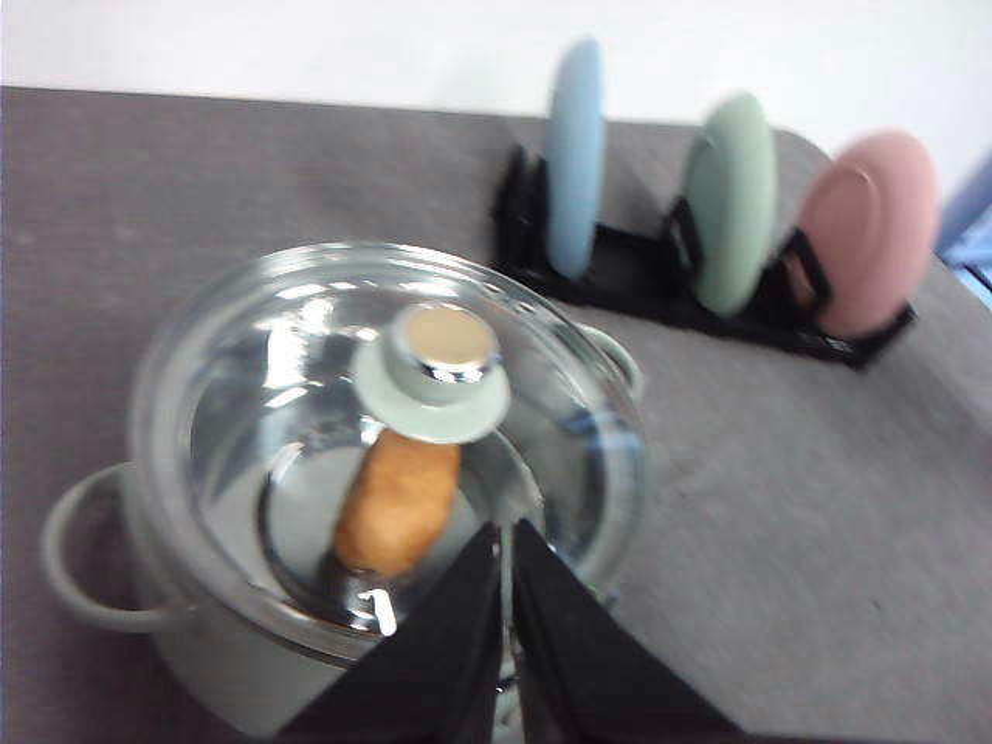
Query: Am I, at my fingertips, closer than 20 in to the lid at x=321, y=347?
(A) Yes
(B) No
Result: A
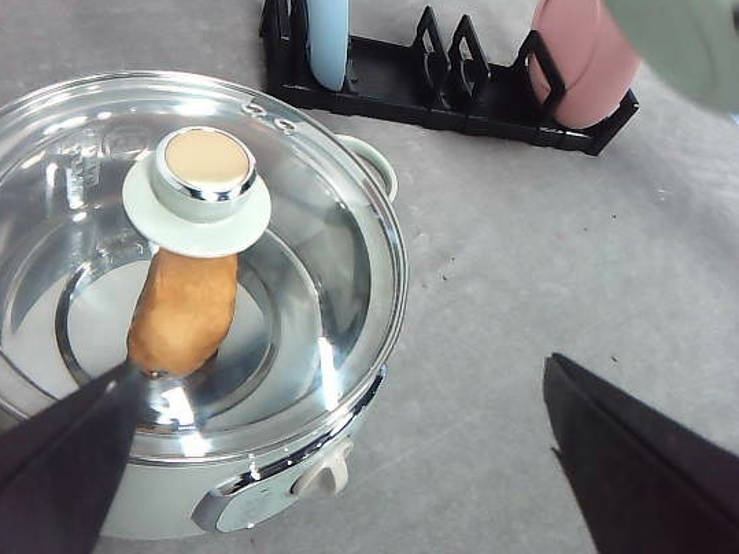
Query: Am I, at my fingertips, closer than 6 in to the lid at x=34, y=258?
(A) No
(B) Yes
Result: A
